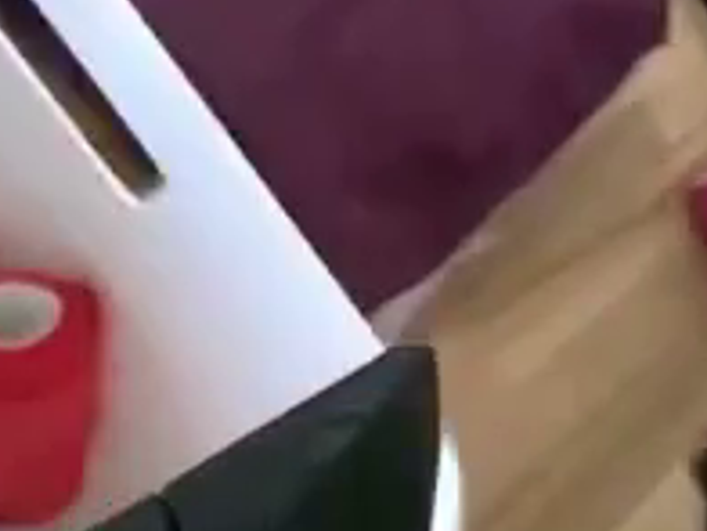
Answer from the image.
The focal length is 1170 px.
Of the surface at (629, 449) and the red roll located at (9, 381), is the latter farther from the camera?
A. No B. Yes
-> A
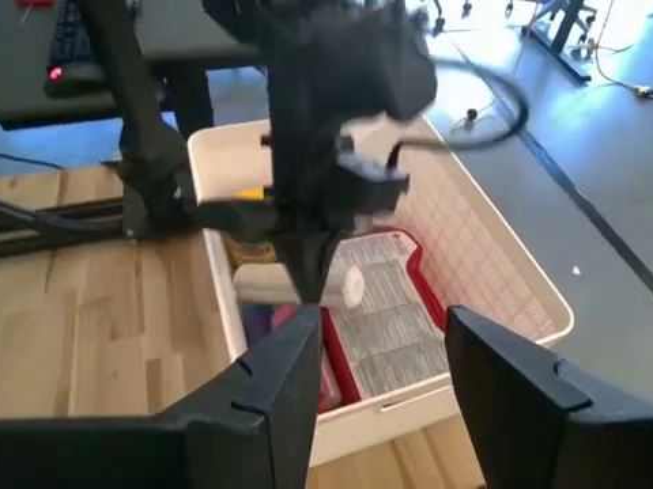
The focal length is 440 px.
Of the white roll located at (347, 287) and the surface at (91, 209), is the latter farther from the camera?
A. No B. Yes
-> B
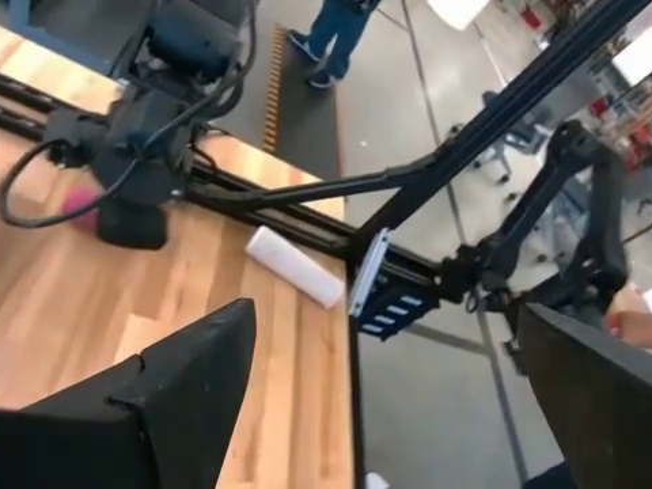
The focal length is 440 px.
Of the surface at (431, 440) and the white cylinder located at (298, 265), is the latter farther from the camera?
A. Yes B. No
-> B
